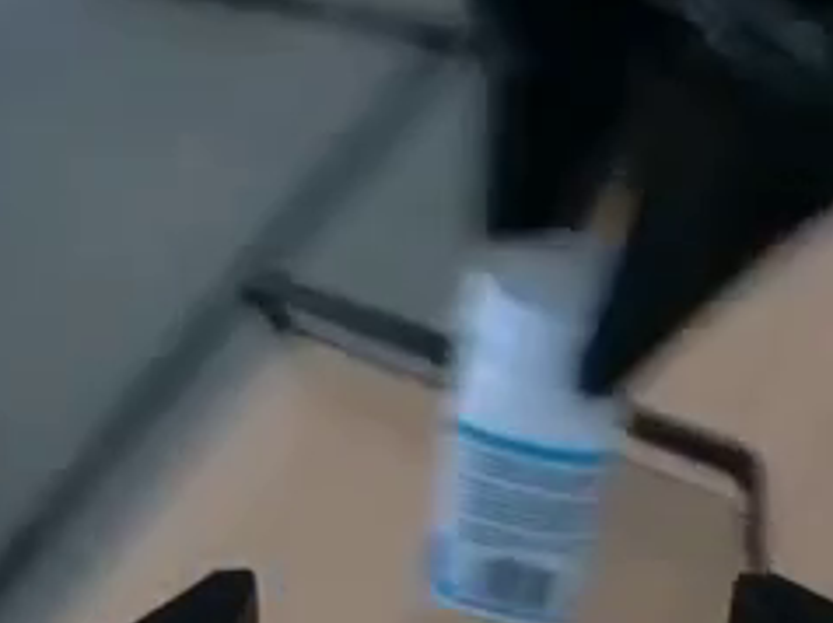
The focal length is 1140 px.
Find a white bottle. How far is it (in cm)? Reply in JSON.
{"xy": [530, 442], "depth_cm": 23.8}
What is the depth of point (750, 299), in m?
0.574
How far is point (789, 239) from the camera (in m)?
0.208
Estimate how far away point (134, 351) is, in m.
1.946
